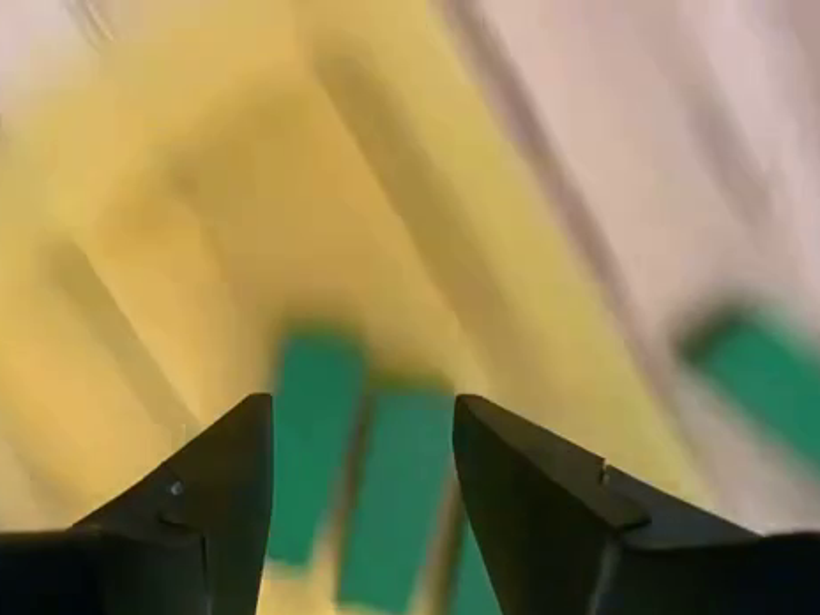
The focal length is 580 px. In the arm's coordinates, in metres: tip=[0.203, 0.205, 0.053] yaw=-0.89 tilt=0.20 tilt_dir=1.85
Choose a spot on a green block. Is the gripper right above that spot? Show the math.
Green block: at (405, 470)
Going straight down, the gripper lands at: (402, 323)
Offset right in the picture ~ 0.004 m
Offset up in the picture ~ -0.040 m
Picture right, in the arm's axes = (cos(yaw), sin(yaw)) = (cos(-0.89), sin(-0.89)) = (0.629, -0.777)
Picture up, in the arm's axes = (-sin(yaw), cos(yaw)) = (0.777, 0.629)
Move = offset right * picture right + offset up * picture up = 0.004 * (0.629, -0.777) + (-0.040) * (0.777, 0.629) = (-0.029, -0.028) m
New position = tip + move = (0.203, 0.205) + (-0.029, -0.028) = (0.174, 0.177) m
Distance to move = sqrt((-0.029)**2 + (-0.028)**2) = 0.040 m
Lined up (within 0.02 m)? 0.040 >= 0.02, so no
